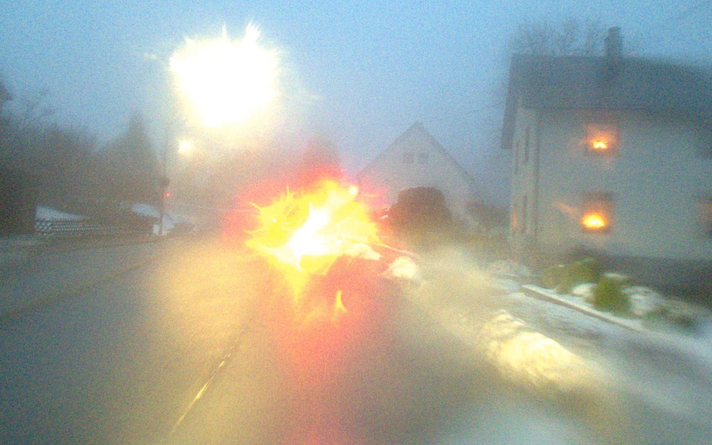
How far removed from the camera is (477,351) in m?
7.96

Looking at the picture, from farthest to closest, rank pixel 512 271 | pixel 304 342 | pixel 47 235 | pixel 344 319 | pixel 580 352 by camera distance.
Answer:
pixel 47 235 → pixel 512 271 → pixel 344 319 → pixel 304 342 → pixel 580 352

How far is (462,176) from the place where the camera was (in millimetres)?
55939

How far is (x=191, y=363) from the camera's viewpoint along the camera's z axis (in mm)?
6918

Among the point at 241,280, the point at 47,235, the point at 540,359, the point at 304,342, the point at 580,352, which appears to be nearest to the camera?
the point at 540,359

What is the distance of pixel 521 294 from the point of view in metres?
13.4

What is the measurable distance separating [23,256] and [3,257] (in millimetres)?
979

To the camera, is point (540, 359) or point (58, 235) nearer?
point (540, 359)

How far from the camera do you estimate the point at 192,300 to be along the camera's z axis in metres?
11.5

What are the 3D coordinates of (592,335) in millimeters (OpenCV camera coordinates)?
(3064, 1401, 8629)

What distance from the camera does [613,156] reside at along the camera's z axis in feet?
79.7

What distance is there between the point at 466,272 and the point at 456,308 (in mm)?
8187

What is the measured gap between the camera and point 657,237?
2397 centimetres

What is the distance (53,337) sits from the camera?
7861 millimetres

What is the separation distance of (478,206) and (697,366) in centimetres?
3940

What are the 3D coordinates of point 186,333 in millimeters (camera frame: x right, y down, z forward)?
(-2173, 1356, 8546)

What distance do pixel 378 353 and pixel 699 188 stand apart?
2033cm

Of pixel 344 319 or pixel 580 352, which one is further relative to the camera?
pixel 344 319

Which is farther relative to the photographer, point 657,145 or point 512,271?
point 657,145

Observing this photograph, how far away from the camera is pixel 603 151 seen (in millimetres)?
24436

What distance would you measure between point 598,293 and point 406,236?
16412 millimetres

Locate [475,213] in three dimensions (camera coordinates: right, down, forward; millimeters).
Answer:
(8261, -614, 45663)

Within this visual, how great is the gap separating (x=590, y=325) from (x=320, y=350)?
4091mm
